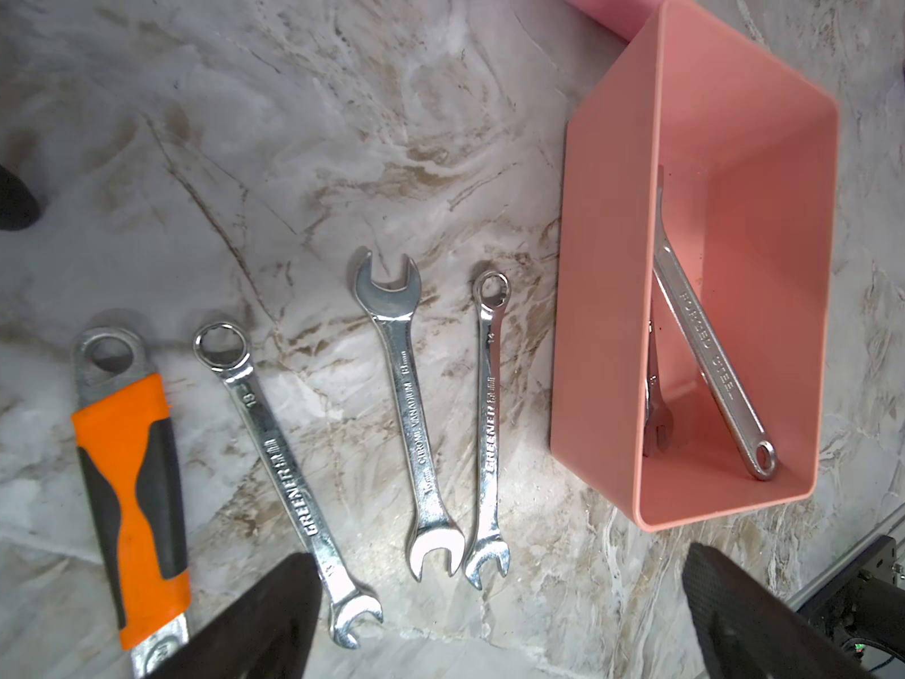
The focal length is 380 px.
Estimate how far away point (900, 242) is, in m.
0.469
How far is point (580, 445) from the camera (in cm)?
21.2
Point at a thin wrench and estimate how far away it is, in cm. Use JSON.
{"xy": [488, 545], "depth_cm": 23.1}
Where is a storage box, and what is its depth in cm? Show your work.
Location: (699, 106)
Edges: (560, 258), (829, 275)
Size in the image = √((829 - 560)² + (275 - 258)²) = 270 px
Physical size ≈ 17.1 cm
Distance from the camera = focal length · physical size / size in the image = 380 · 17.1 / 270 = 24.1 cm
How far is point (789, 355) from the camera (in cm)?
25.9
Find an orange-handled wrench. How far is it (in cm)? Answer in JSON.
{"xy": [122, 418], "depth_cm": 14.9}
